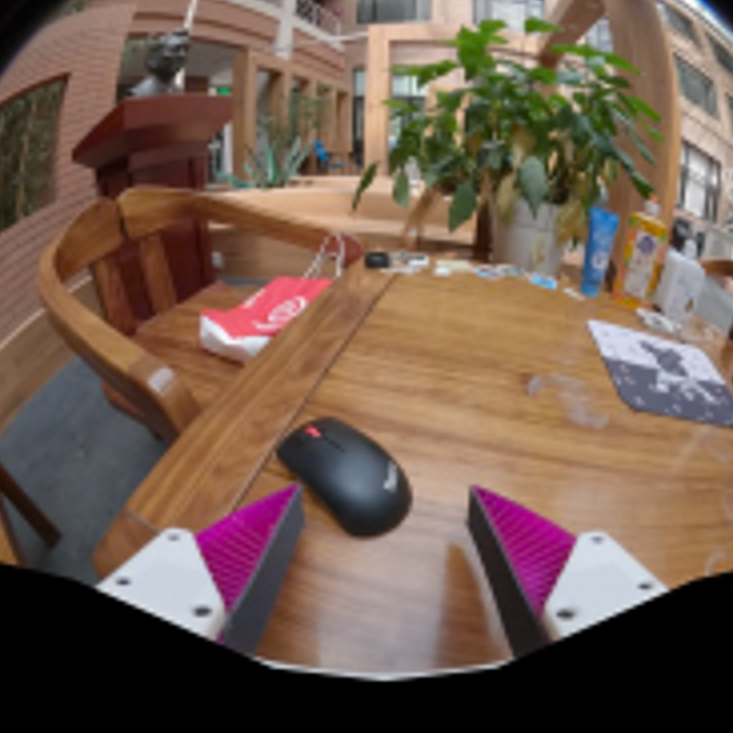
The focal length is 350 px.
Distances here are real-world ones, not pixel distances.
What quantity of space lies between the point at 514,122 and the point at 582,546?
3.300 feet

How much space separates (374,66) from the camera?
10.756 ft

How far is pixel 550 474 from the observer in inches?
9.04

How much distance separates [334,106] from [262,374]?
758.7cm

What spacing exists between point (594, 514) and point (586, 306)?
40.8cm

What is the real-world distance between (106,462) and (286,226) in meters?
0.957

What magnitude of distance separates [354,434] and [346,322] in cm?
20.1

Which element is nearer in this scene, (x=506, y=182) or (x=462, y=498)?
(x=462, y=498)

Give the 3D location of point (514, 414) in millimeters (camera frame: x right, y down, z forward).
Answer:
(129, 42, 286)

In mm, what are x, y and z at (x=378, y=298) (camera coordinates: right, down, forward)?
(16, -94, 477)

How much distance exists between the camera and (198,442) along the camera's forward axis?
0.254 meters

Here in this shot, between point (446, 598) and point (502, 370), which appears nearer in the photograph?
point (446, 598)

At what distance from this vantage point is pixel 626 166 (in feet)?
1.877

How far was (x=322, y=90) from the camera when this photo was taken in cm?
549.3

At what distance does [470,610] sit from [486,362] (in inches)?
9.93

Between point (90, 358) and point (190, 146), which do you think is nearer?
point (90, 358)

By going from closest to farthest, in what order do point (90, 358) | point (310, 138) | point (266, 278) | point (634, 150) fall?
point (90, 358) → point (634, 150) → point (266, 278) → point (310, 138)

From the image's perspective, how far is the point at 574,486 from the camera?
0.714 feet

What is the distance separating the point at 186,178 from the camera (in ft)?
4.134

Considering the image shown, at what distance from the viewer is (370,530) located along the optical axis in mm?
193

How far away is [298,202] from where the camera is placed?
2.127 metres

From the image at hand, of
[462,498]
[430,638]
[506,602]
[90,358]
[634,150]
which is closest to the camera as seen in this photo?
[506,602]

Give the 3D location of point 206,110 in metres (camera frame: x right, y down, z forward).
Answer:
(-0.707, -1.089, 1.064)
